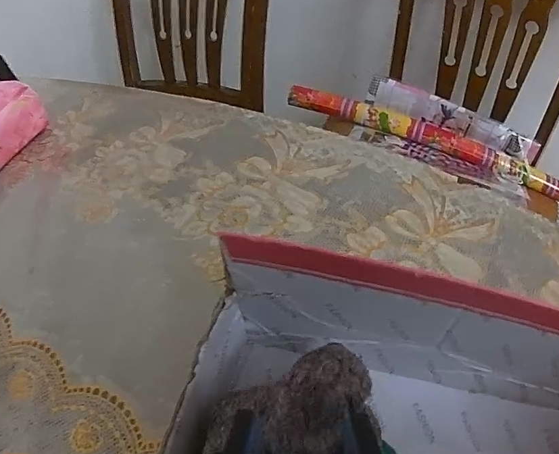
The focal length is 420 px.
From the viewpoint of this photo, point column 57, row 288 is 10 in away.
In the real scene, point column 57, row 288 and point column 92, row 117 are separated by 9 in, point to point.
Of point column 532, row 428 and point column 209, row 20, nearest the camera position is point column 532, row 428.
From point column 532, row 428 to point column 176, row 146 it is 13 in.
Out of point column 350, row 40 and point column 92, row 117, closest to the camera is point column 92, row 117.
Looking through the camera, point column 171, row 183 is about 12 in away.
